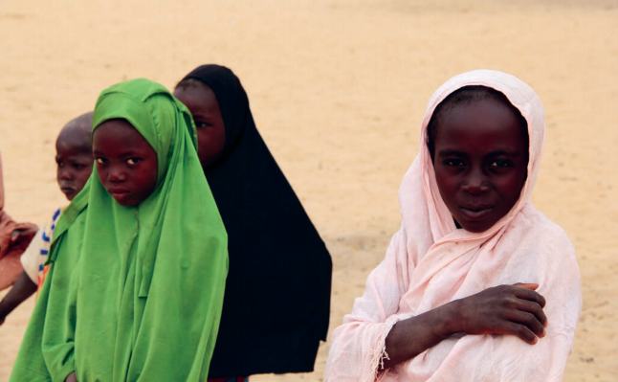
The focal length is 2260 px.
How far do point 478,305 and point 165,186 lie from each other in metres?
2.07

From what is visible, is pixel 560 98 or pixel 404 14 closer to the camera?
pixel 560 98

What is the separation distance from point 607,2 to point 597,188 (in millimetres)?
20292

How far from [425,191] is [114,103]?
159 cm

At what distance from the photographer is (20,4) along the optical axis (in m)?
39.4

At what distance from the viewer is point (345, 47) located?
1331 inches

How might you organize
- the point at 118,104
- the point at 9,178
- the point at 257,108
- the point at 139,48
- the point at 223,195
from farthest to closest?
the point at 139,48
the point at 257,108
the point at 9,178
the point at 223,195
the point at 118,104

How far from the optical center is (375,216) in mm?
19047

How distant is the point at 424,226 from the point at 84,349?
151cm

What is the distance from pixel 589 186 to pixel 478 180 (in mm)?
15657

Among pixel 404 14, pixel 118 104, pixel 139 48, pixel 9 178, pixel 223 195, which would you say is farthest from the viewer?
pixel 404 14

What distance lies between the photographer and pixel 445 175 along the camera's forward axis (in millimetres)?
5516

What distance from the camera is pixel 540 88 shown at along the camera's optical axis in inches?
1117

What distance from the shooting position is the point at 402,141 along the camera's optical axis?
79.2ft

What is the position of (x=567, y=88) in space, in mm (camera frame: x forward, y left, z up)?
(28562, -3265, 1291)

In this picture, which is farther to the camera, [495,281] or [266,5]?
[266,5]

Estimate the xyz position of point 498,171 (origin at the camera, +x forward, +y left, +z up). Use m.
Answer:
(5.44, -0.46, 0.05)

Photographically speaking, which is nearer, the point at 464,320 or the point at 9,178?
the point at 464,320

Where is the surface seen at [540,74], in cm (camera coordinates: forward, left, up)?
(2992, -307, 154)

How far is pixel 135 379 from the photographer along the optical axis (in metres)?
6.97

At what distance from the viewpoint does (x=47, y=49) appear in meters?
32.6

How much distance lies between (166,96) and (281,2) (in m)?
35.1

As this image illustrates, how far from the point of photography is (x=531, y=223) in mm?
5520
